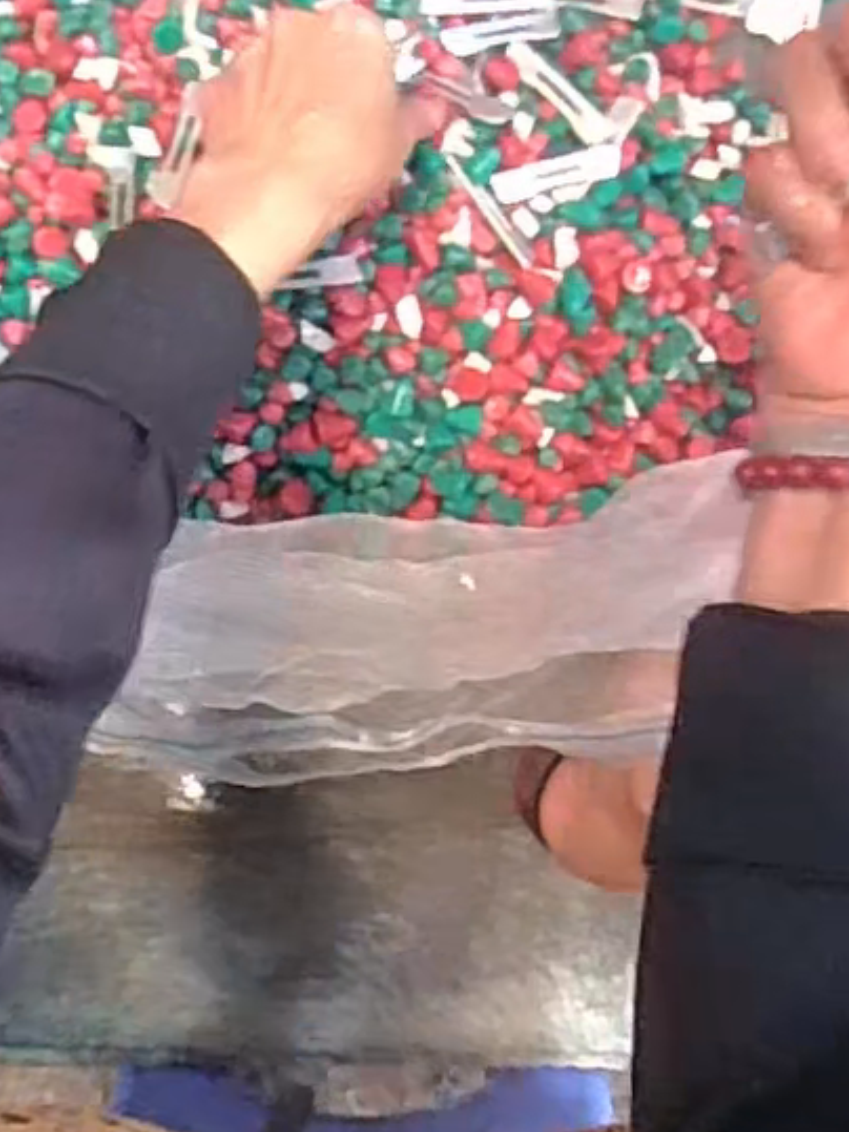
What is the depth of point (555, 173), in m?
0.512
